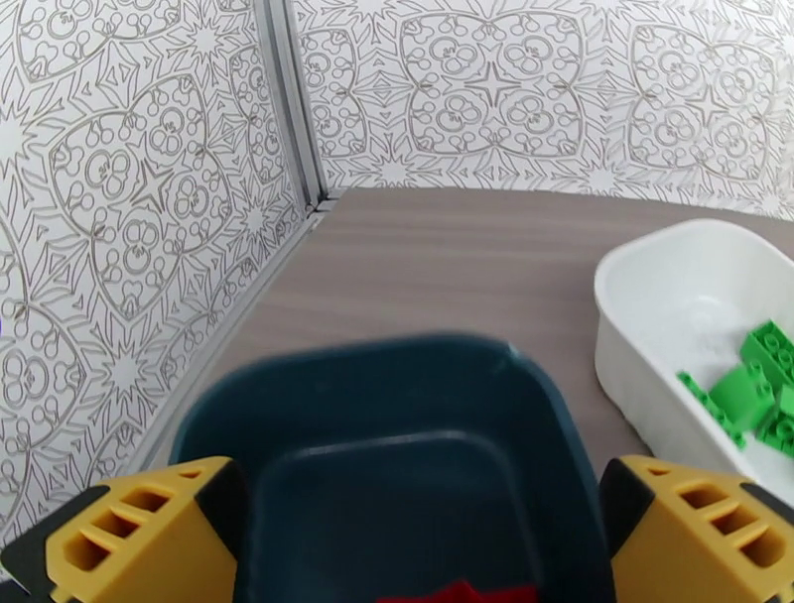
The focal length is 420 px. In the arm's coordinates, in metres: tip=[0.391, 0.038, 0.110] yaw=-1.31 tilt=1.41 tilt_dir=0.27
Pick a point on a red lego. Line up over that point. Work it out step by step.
Red lego: pixel (456, 591)
Going straight down, the gripper lands at: (435, 585)
Error right in the image ≈ 0.008 m
Error up in the image ≈ -0.007 m
Image right, in the arm's axes = (cos(yaw), sin(yaw)) = (cos(-1.31), sin(-1.31)) = (0.258, -0.966)
Image up, in the arm's axes = (-sin(yaw), cos(yaw)) = (0.966, 0.258)
Move = error right × image right + error up × image up = 0.008 × (0.258, -0.966) + (-0.007) × (0.966, 0.258) = (-0.005, -0.010) m
New position = tip + move = (0.391, 0.038) + (-0.005, -0.010) = (0.386, 0.028) m
Distance to move = √((-0.005)² + (-0.010)²) = 0.011 m
Lined up before moving (within 0.02 m)? 0.011 < 0.02, so yes
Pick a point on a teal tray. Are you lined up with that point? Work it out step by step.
Teal tray: pixel (398, 398)
Going straight down, the gripper lands at: (435, 585)
Error right in the image ≈ -0.014 m
Error up in the image ≈ 0.088 m
Image right, in the arm's axes = (cos(yaw), sin(yaw)) = (cos(-1.31), sin(-1.31)) = (0.258, -0.966)
Image up, in the arm's axes = (-sin(yaw), cos(yaw)) = (0.966, 0.258)
Move = error right × image right + error up × image up = -0.014 × (0.258, -0.966) + 0.088 × (0.966, 0.258) = (0.081, 0.036) m
New position = tip + move = (0.391, 0.038) + (0.081, 0.036) = (0.472, 0.074) m
Distance to move = √(0.081² + 0.036²) = 0.089 m
Lined up (within 0.02 m)? 0.089 ≥ 0.02, so no
